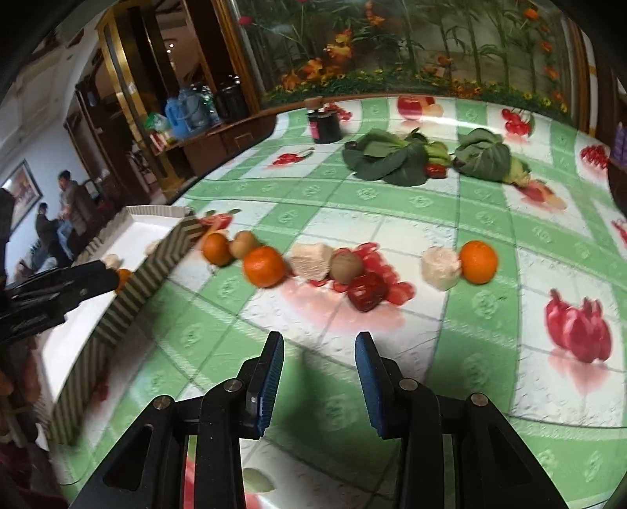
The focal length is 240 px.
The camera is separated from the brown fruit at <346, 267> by 15.8 cm.
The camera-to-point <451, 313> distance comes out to 13.7 cm.
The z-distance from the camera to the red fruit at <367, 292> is 14.5 cm.
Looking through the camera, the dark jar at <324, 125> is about 36.8 cm away.
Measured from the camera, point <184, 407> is 6.7 cm away.
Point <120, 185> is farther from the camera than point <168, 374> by 229.3 cm.
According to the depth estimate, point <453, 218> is 19.2 cm from the camera.
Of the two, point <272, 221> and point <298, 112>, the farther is point <298, 112>.
